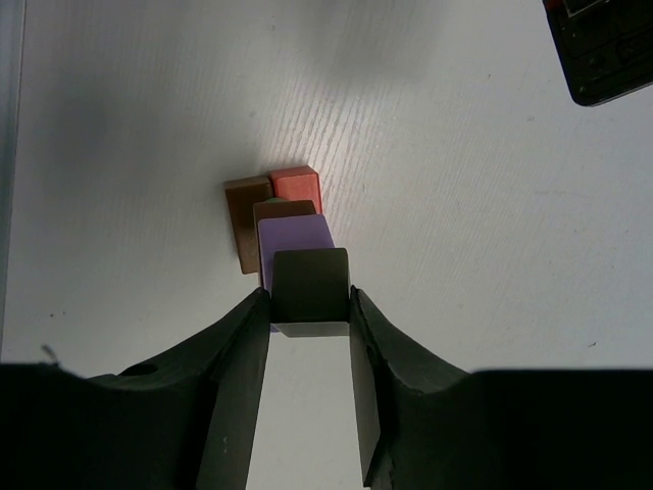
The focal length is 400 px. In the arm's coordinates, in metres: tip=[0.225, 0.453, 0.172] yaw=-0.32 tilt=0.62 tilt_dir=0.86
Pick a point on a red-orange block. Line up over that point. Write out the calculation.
Red-orange block: at (296, 184)
Spot straight below the gripper: (309, 295)
Gap right in the picture: about 0.018 m (measured parallel to the ground, though from here the point appears left of the landing spot)
Gap up in the picture: about 0.022 m
Picture right, in the arm's axes = (cos(yaw), sin(yaw)) = (cos(-0.32), sin(-0.32)) = (0.949, -0.315)
Picture up, in the arm's axes = (-sin(yaw), cos(yaw)) = (0.315, 0.949)
Move = gap right * picture right + gap up * picture up = 0.018 * (0.949, -0.315) + 0.022 * (0.315, 0.949) = (0.024, 0.015) m
New position = tip + move = (0.225, 0.453) + (0.024, 0.015) = (0.249, 0.468) m
Length of the move = sqrt(0.024^2 + 0.015^2) = 0.028 m
Lined up before the move (within 0.02 m)? 0.028 >= 0.02, so no
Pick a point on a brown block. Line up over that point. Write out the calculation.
Brown block: at (243, 193)
Spot straight below the gripper: (309, 295)
Gap right in the picture: about -0.015 m
Gap up in the picture: about 0.017 m
Picture right, in the arm's axes = (cos(yaw), sin(yaw)) = (cos(-0.32), sin(-0.32)) = (0.949, -0.315)
Picture up, in the arm's axes = (-sin(yaw), cos(yaw)) = (0.315, 0.949)
Move = gap right * picture right + gap up * picture up = -0.015 * (0.949, -0.315) + 0.017 * (0.315, 0.949) = (-0.009, 0.021) m
New position = tip + move = (0.225, 0.453) + (-0.009, 0.021) = (0.216, 0.474) m
Length of the move = sqrt((-0.009)^2 + 0.021^2) = 0.023 m
Lined up before the move (within 0.02 m)? 0.023 >= 0.02, so no
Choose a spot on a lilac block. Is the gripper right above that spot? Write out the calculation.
Lilac block: at (296, 232)
Spot straight below the gripper: (309, 295)
Gap right in the picture: about 0.001 m
Gap up in the picture: about 0.017 m
Picture right, in the arm's axes = (cos(yaw), sin(yaw)) = (cos(-0.32), sin(-0.32)) = (0.949, -0.315)
Picture up, in the arm's axes = (-sin(yaw), cos(yaw)) = (0.315, 0.949)
Move = gap right * picture right + gap up * picture up = 0.001 * (0.949, -0.315) + 0.017 * (0.315, 0.949) = (0.006, 0.016) m
New position = tip + move = (0.225, 0.453) + (0.006, 0.016) = (0.231, 0.469) m
Length of the move = sqrt(0.006^2 + 0.016^2) = 0.017 m
Lined up (within 0.02 m)? 0.017 < 0.02, so yes
